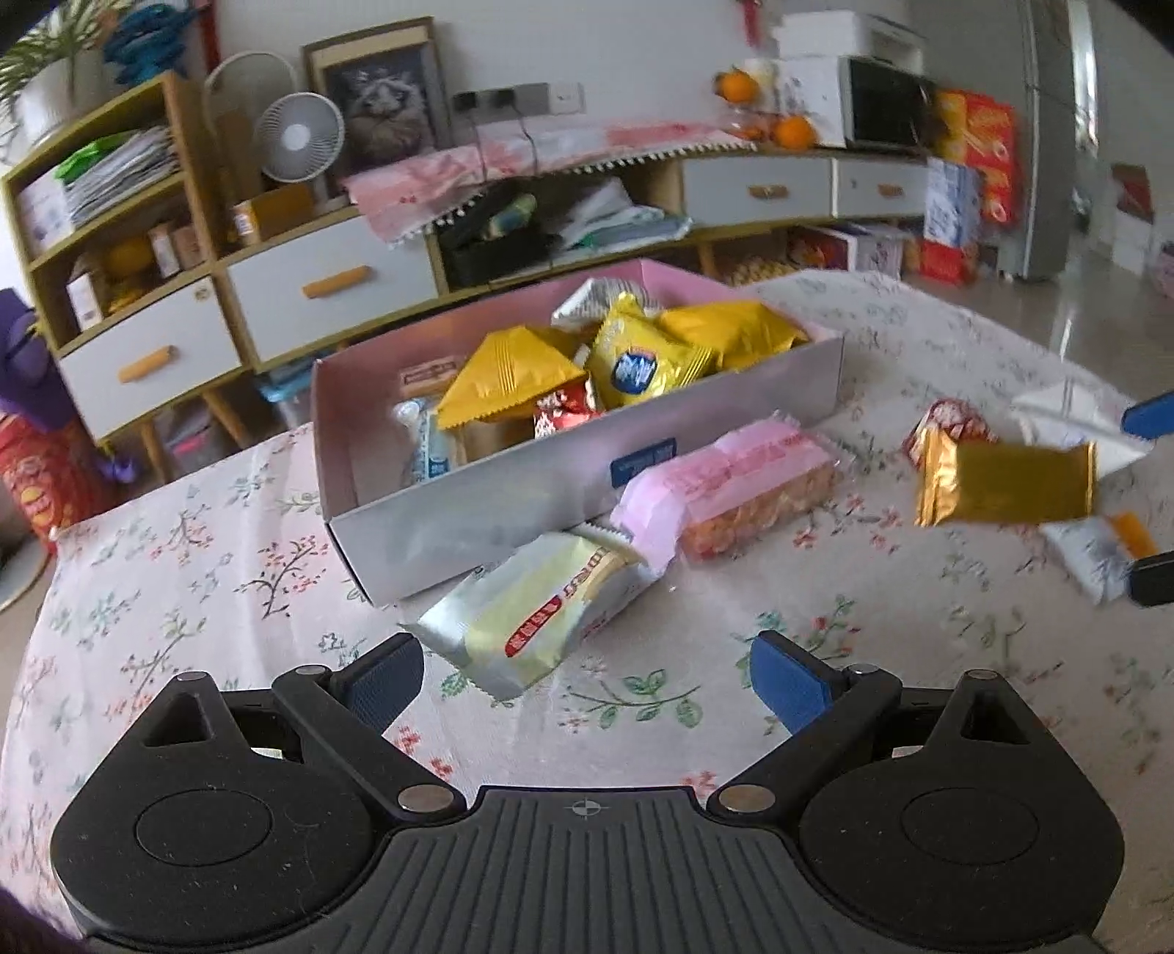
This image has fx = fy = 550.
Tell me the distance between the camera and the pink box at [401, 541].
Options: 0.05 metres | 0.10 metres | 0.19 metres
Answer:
0.19 metres
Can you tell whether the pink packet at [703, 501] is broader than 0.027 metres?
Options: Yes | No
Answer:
Yes
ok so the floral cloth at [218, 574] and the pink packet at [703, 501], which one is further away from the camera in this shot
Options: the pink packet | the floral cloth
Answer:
the floral cloth
